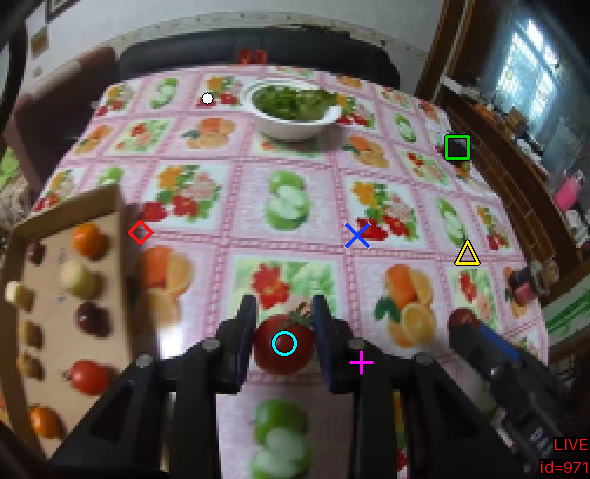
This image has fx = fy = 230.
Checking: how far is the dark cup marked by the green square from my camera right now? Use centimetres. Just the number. 33.4
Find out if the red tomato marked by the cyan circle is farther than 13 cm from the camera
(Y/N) N.
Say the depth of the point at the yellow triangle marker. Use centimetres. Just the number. 24.0
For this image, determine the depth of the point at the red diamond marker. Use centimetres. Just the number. 20.7
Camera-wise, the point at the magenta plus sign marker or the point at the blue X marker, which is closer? point at the magenta plus sign marker
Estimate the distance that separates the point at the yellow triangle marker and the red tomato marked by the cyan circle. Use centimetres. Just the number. 29.5
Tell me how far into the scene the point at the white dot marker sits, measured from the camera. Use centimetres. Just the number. 33.7
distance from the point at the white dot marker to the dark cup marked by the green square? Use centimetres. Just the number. 49.7
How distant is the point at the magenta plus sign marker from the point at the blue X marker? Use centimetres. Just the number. 18.5
